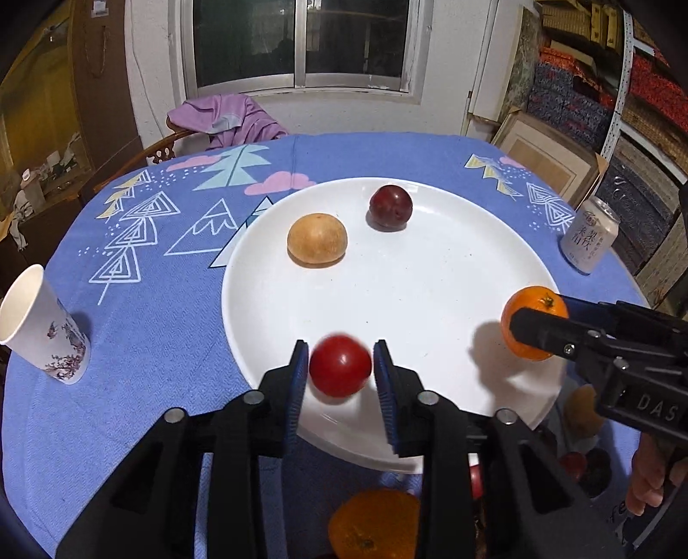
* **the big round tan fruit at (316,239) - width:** 45 mm
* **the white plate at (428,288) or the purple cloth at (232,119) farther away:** the purple cloth
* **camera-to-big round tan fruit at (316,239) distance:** 190 mm
